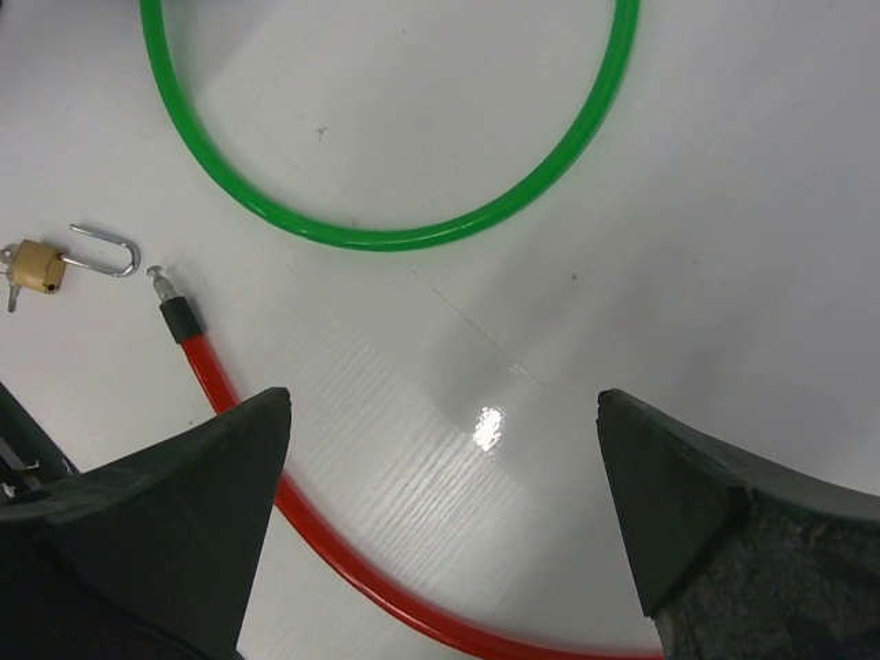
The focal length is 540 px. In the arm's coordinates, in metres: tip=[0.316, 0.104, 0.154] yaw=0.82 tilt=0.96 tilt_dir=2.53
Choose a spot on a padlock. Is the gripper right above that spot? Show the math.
Padlock: at (35, 267)
Spot straight below the gripper: (496, 389)
Error right in the image ≈ -0.292 m
Error up in the image ≈ 0.076 m
Image right, in the arm's axes = (cos(yaw), sin(yaw)) = (cos(0.82), sin(0.82)) = (0.682, 0.731)
Image up, in the arm's axes = (-sin(yaw), cos(yaw)) = (-0.731, 0.682)
Move = error right × image right + error up × image up = -0.292 × (0.682, 0.731) + 0.076 × (-0.731, 0.682) = (-0.255, -0.162) m
Goal = tip + move = (0.316, 0.104) + (-0.255, -0.162) = (0.061, -0.058) m
Distance to move = √((-0.255)² + (-0.162)²) = 0.302 m
Lined up (within 0.02 m)? 0.302 ≥ 0.02, so no
